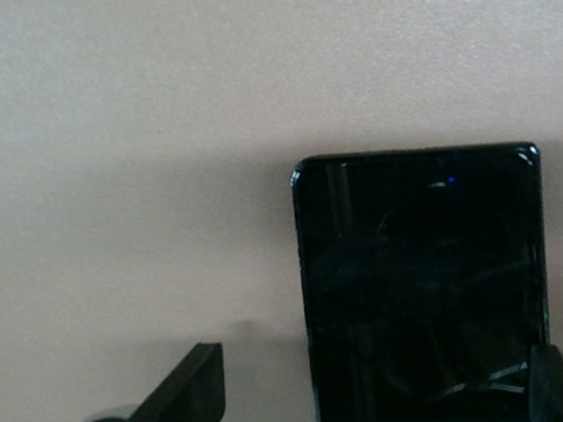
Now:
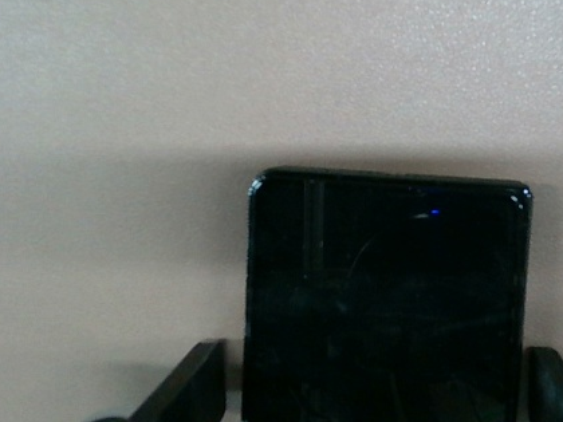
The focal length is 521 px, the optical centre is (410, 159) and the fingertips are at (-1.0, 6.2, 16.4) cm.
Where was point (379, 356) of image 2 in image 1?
[422, 309]
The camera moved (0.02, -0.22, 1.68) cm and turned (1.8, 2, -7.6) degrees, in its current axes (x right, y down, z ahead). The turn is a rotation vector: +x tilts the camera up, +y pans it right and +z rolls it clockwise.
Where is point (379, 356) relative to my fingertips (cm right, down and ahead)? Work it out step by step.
Same point in image 1: (422, 309)
Lens distortion: small
Without the rotation = (422, 309) rotated by (-1.8, -2, 7.6) degrees = (383, 326)
Shift in y = 326 - 356 = -30 px
Pixels from centre = 326 - 159 = 167 px
Depth = (focal length * move down - pixels from centre * move ahead) / shift = (521 * (-0.22) - 167 * 1.68) / (-30) = (-114.62 - 280.56) / (-30) = -395.18 / (-30) = 13.2 cm
Right of the camera = (x - centre x) * depth / focal length = (379 - 410) * 13.2 / 521 = -0.8 cm
Down from the camera = (y - centre y) * depth / focal length = (356 - 159) * 13.2 / 521 = 5.0 cm
Offset = (right, down, depth) - fingertips = (-0.8, 5.0, 13.2) - (-1.0, 6.2, 16.4) = (0.2, -1.2, -3.2) cm
Would closing now pinch that exact spot? maybe
